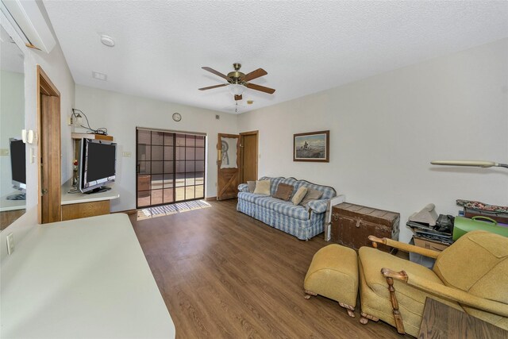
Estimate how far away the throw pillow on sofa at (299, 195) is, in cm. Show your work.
Opposite edges: (305, 186), (293, 204)
Physical size: about 39.8 cm
Size in the image = sqrt((305 - 293)^2 + (204 - 186)^2) = 22 px
Focal length: about 190 px
Distance = focal length * physical size / size in the image = 190 * 39.8 / 22 = 343.7 cm
